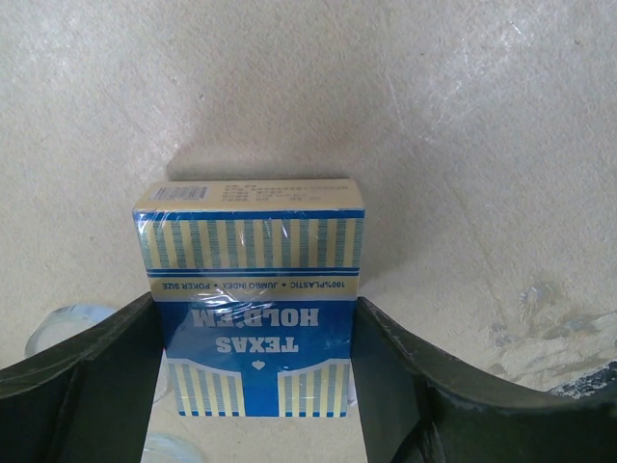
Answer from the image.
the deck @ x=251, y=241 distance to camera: 0.117 m.
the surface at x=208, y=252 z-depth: 0.119 m.
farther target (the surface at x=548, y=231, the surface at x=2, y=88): The surface at x=548, y=231.
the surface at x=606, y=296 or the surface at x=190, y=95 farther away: The surface at x=606, y=296.
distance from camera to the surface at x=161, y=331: 0.132 m.
